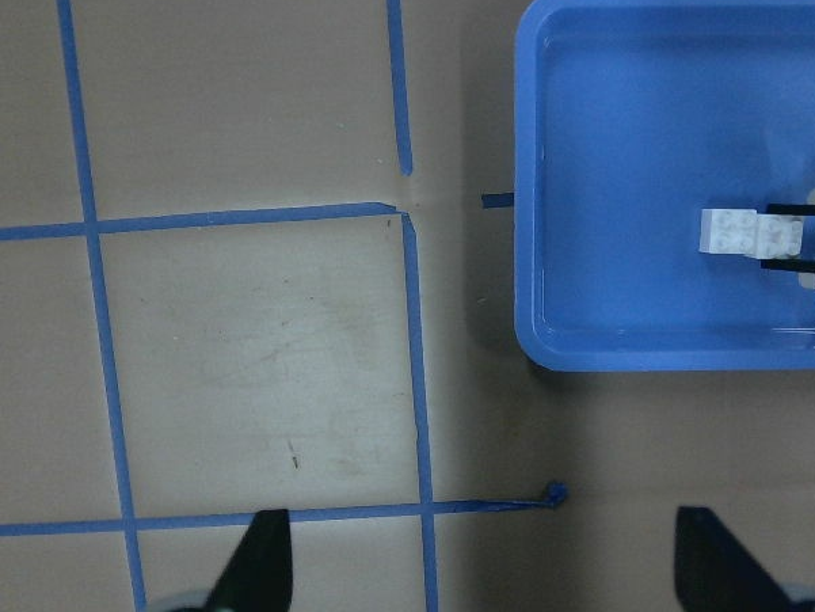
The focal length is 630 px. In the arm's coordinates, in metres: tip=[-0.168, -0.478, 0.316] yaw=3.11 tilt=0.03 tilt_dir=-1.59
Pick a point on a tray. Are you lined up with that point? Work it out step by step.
Tray: pixel (670, 102)
Spot straight below the gripper: (457, 327)
Offset right in the image: about 0.159 m
Offset up in the image: about 0.163 m
Image right, in the arm's axes = (cos(yaw), sin(yaw)) = (cos(3.11), sin(3.11)) = (-1.000, 0.032)
Image up, in the arm's axes = (-sin(yaw), cos(yaw)) = (-0.032, -1.000)
Move = offset right * image right + offset up * image up = 0.159 * (-1.000, 0.032) + 0.163 * (-0.032, -1.000) = (-0.164, -0.158) m
Goal = tip + move = (-0.168, -0.478) + (-0.164, -0.158) = (-0.332, -0.636) m
Distance to move = sqrt((-0.164)^2 + (-0.158)^2) = 0.228 m
Lined up (within 0.02 m)? 0.228 >= 0.02, so no
